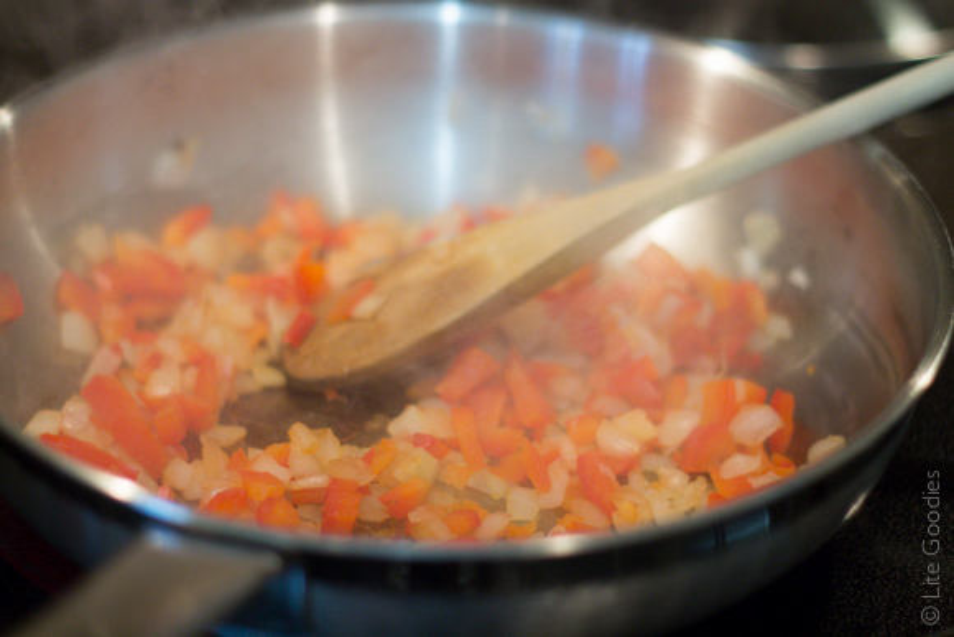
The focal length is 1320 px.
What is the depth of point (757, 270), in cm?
37.2
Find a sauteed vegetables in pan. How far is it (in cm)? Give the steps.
Location: (466, 417)
Opposite edges: (64, 344), (841, 443)
Apparent span = √((841 − 64)² + (443 − 344)²) = 783 px
Physical span ≈ 20.0 cm
Distance from the camera = focal length × physical span ÷ apparent span = 1320 × 20.0 ÷ 783 = 33.7 cm
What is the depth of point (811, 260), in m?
0.36
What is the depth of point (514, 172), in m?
0.40
